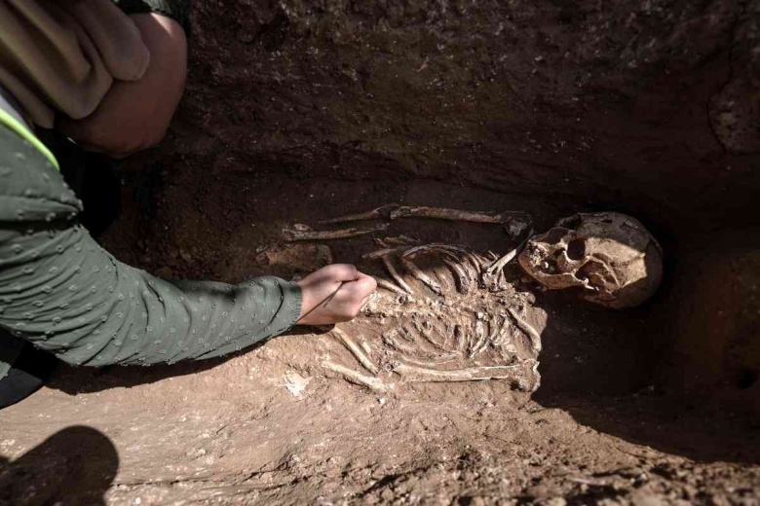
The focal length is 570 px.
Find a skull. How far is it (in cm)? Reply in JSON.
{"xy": [597, 259], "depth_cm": 78.9}
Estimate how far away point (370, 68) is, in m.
0.762
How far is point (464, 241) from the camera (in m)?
0.887
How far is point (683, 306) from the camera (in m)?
0.774
